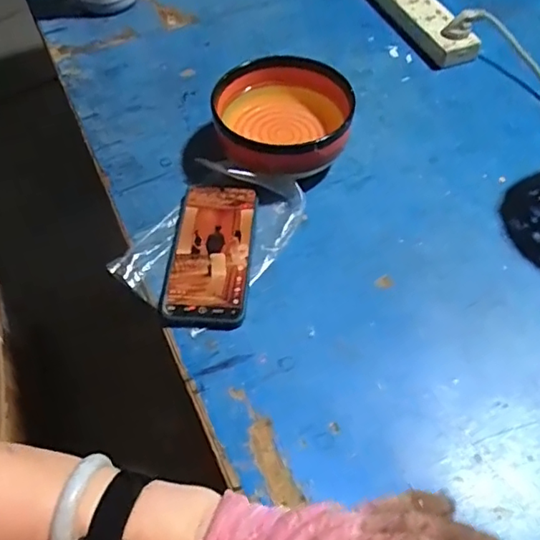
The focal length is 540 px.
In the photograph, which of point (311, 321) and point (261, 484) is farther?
point (311, 321)

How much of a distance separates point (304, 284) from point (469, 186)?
0.220 meters

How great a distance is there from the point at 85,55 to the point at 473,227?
55.8 centimetres

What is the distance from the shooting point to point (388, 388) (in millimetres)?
460

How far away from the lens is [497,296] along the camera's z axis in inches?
20.16

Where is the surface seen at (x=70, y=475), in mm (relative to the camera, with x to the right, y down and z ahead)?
(-125, 130, 342)

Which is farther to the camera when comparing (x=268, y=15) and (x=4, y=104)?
(x=4, y=104)

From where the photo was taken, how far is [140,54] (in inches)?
28.99

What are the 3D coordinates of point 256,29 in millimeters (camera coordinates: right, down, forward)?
(-19, -338, 764)

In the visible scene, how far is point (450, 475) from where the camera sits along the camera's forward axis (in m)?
0.412

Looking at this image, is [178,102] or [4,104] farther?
[4,104]

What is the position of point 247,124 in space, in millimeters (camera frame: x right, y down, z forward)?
(-25, -162, 606)

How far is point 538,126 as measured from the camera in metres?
0.629

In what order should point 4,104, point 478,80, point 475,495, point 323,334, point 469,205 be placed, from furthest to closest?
point 4,104 > point 478,80 > point 469,205 > point 323,334 > point 475,495

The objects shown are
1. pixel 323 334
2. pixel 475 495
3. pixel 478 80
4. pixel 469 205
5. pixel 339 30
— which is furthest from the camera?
pixel 339 30

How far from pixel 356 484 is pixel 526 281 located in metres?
0.259

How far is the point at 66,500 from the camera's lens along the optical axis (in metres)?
0.331

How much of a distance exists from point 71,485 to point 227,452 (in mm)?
129

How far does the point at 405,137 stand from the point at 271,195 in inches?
7.16

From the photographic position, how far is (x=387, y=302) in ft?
1.673

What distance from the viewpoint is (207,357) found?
1.568ft

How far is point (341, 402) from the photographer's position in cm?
45.3

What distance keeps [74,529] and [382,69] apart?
2.060ft
